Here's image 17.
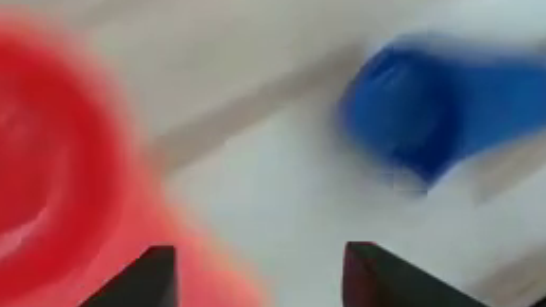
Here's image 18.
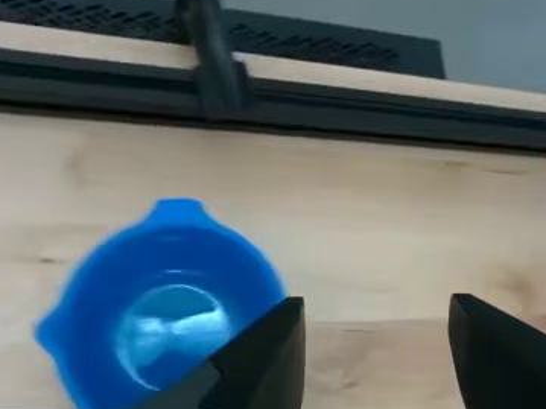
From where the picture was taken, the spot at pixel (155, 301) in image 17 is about 82 millimetres away.
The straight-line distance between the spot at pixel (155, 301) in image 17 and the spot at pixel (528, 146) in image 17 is 279 millimetres.
